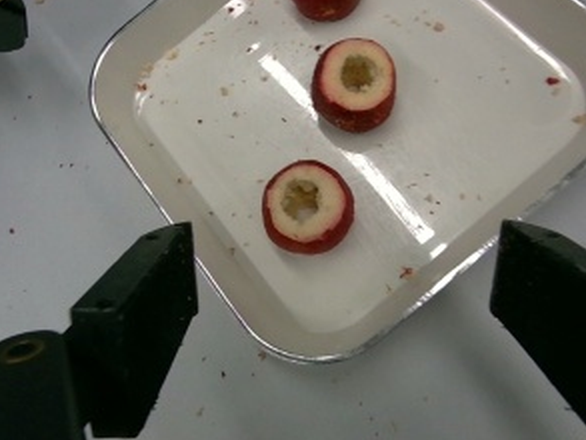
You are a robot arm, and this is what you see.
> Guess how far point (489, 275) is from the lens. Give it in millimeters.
around 142 millimeters
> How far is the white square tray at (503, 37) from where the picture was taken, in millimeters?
around 155 millimeters
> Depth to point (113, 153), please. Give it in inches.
around 7.1 inches
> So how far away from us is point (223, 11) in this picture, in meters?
around 0.182 meters
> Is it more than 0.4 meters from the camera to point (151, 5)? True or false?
false
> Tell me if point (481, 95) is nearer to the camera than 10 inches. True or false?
true
